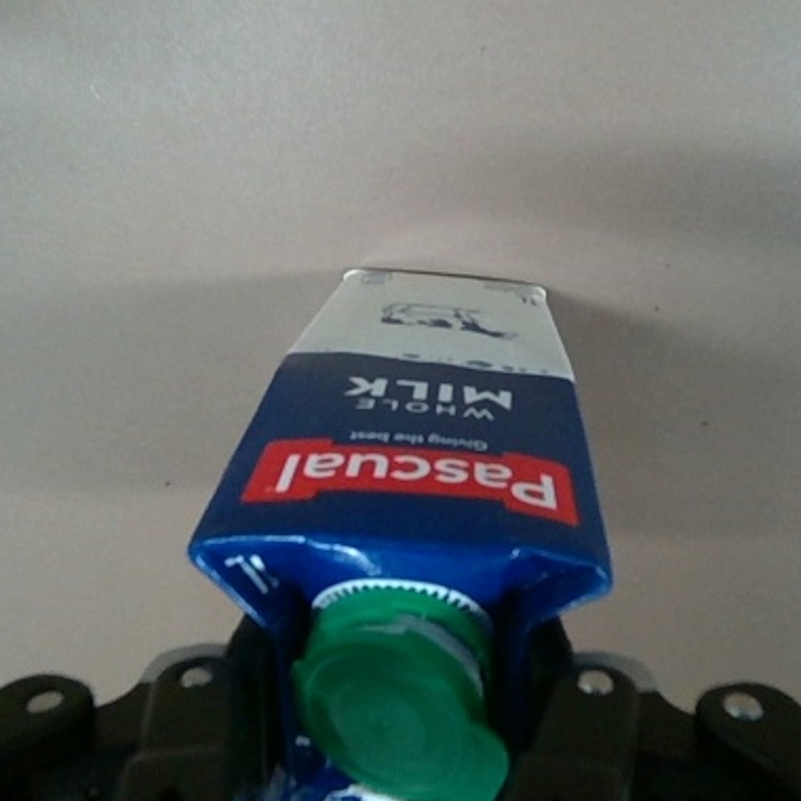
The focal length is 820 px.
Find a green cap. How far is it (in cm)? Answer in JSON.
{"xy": [391, 671], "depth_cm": 11.6}
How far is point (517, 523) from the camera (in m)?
0.125
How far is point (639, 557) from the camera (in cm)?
34.1
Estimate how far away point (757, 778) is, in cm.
9.7
